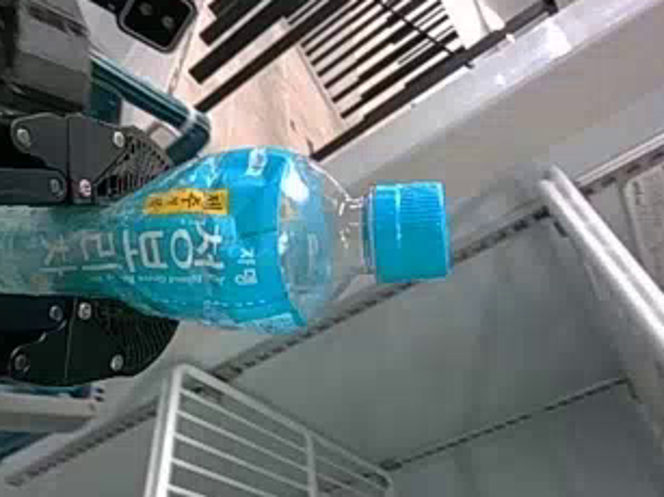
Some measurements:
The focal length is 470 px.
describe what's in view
A black gripper holds a clear plastic drink bottle with a blue Korean label, with white wire racks and pale shelving or panels behind it.

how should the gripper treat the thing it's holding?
Keep a firm but gentle grip so the thin plastic doesn't get crushed.

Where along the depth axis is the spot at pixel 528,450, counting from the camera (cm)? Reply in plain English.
The spot at pixel 528,450 sits about 49 cm away.

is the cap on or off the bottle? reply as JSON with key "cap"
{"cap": "on"}

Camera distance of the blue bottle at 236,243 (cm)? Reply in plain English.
It's about 11 cm away.

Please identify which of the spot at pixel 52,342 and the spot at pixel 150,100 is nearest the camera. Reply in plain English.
It looks like the spot at pixel 52,342 is nearer.

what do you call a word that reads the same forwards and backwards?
It's called a palindrome, like "level".

